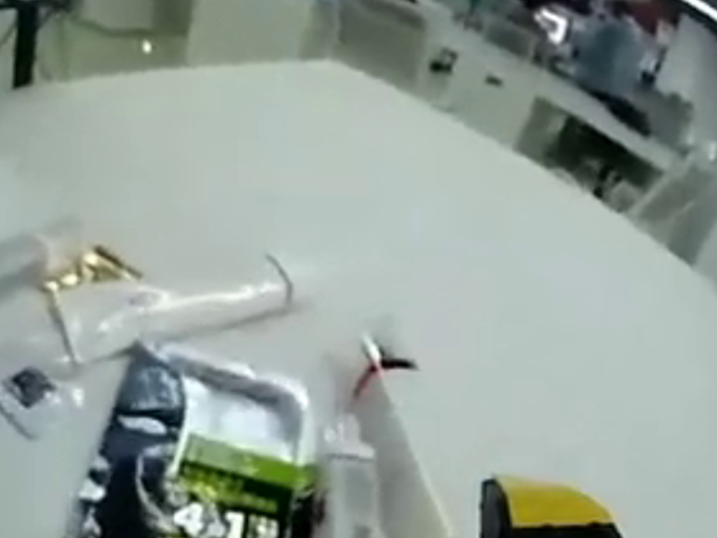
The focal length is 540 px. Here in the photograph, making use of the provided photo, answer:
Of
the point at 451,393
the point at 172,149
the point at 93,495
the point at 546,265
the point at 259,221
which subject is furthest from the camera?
the point at 546,265

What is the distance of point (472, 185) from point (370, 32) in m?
1.427

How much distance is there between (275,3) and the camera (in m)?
2.466

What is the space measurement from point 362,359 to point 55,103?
1.539ft

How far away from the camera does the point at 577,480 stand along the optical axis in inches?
14.42

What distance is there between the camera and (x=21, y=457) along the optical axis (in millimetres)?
222

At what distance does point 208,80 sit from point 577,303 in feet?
1.995

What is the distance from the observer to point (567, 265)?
0.675m

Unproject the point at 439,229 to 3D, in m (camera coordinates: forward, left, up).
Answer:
(0.613, -0.092, 0.044)

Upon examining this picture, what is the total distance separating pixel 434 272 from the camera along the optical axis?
1.734 ft

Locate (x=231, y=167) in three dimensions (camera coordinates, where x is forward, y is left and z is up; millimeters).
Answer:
(557, 132, 107)

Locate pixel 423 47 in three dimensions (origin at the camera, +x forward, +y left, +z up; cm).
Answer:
(188.9, -27.4, 79.8)

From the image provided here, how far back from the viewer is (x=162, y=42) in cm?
322.7

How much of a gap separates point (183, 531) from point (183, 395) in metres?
0.087

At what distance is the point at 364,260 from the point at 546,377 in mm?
198

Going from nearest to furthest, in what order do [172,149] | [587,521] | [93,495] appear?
[587,521] → [93,495] → [172,149]

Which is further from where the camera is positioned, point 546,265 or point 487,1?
point 487,1

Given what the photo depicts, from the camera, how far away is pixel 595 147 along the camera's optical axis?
9.877 ft

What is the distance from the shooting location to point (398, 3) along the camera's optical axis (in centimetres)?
188.0

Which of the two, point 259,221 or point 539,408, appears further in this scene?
point 259,221

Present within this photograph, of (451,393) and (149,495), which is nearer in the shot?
(149,495)

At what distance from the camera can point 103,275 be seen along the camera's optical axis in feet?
1.142

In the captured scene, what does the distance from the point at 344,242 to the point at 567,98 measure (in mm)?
2318
